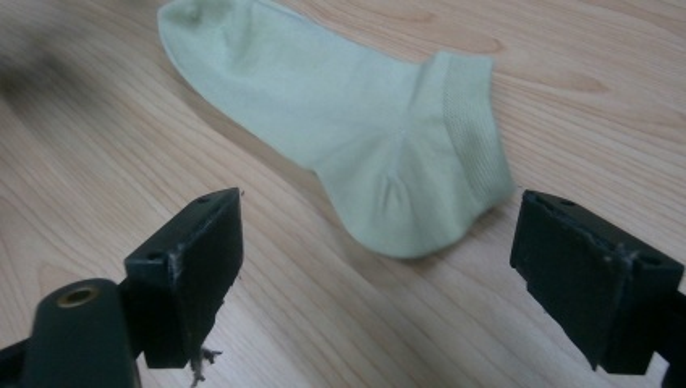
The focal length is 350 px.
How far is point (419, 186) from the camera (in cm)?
13.6
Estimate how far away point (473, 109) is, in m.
0.144
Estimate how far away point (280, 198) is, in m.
0.158
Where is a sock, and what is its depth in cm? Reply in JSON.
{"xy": [379, 120], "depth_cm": 15.9}
